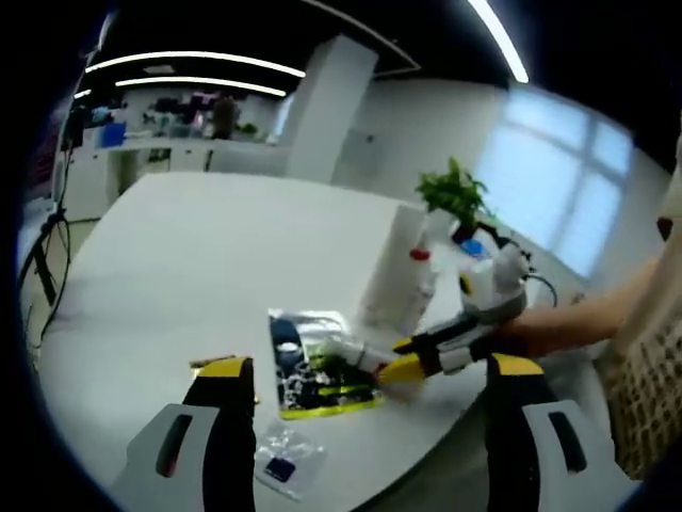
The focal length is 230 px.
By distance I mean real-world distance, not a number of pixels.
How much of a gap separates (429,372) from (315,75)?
10.056ft

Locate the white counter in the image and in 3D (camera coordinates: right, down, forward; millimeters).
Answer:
[192,245], at (-326, -31, 342)

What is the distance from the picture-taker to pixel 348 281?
437 millimetres

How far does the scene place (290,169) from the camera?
8.464 ft

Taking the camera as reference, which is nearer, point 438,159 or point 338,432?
point 338,432

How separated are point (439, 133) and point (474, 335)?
2.77m

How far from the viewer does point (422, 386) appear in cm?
26.3

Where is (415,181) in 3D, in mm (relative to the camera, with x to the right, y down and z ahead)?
(651, -991, 2619)

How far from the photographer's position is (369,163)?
307.8 centimetres

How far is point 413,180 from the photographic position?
2.62 metres

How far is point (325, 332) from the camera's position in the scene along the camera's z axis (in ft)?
0.97

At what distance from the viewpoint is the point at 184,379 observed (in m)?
0.15

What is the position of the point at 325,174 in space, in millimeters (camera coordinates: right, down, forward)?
(-509, -1214, 2937)

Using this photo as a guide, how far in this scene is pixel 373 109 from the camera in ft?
9.60

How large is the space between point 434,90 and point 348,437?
3.34 m

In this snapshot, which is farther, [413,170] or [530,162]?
[413,170]

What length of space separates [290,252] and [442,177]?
879mm

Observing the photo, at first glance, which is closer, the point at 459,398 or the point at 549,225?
the point at 459,398
